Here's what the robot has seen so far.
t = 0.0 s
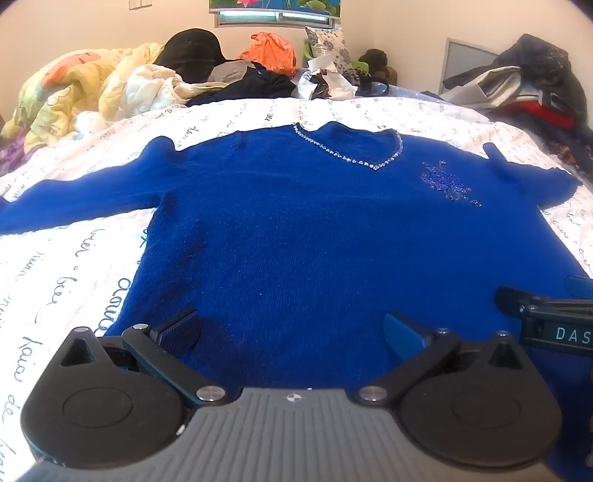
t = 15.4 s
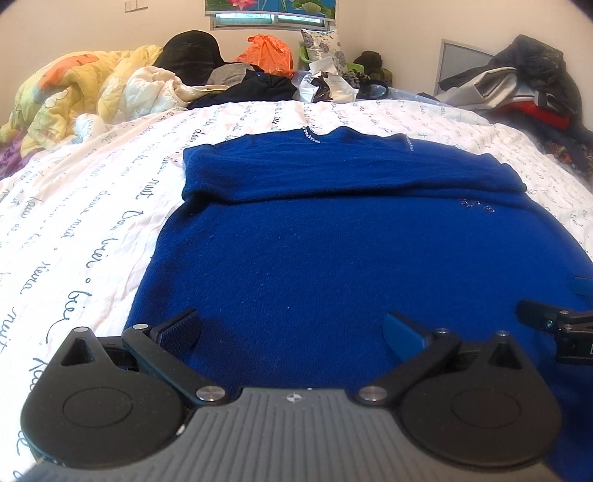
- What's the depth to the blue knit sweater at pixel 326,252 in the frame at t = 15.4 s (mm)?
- Its depth is about 187 mm.
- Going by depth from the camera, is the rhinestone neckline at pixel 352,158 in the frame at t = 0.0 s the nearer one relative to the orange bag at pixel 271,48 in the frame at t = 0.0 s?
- yes
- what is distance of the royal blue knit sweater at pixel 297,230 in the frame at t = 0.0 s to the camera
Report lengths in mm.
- That's 201 mm.
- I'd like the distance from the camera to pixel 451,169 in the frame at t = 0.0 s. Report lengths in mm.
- It's about 312 mm away.
